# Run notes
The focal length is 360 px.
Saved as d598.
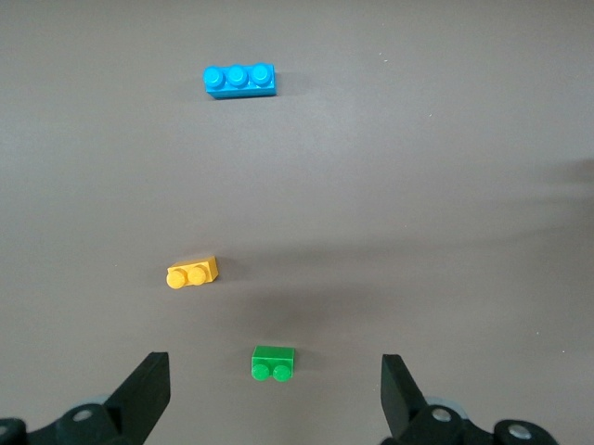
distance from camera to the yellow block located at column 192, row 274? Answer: 51.5 cm
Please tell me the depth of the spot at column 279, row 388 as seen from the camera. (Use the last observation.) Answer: 58.9 cm
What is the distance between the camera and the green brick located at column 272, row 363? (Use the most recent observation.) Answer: 54.1 cm
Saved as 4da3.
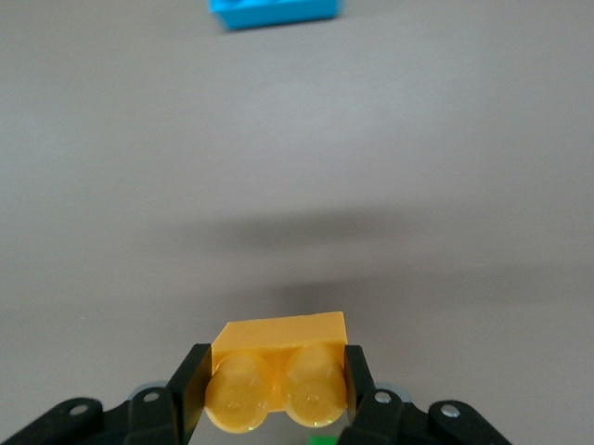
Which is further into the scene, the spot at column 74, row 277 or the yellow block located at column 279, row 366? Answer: the spot at column 74, row 277
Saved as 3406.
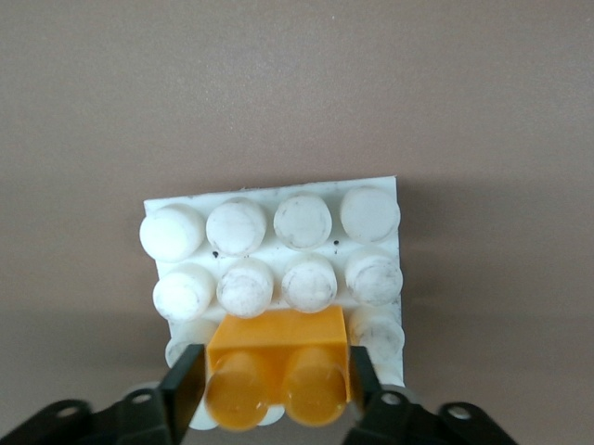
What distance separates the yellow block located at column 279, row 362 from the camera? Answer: 15.6 cm
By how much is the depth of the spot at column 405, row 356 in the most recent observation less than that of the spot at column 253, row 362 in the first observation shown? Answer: 33.3 cm
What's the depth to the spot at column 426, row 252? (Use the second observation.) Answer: 32.1 cm
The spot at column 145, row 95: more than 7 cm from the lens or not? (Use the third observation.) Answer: yes
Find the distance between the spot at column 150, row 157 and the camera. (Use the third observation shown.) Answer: 18.4 cm
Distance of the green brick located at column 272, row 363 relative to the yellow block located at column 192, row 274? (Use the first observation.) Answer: 17.9 cm
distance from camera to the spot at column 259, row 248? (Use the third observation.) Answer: 18.7 cm
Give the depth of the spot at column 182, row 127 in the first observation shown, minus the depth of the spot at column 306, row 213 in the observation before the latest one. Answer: 21.3 cm
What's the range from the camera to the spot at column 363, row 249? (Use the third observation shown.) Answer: 18.4 cm
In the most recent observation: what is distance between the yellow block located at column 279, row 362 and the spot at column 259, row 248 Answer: 5.9 cm
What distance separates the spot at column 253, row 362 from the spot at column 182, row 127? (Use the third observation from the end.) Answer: 36.8 cm
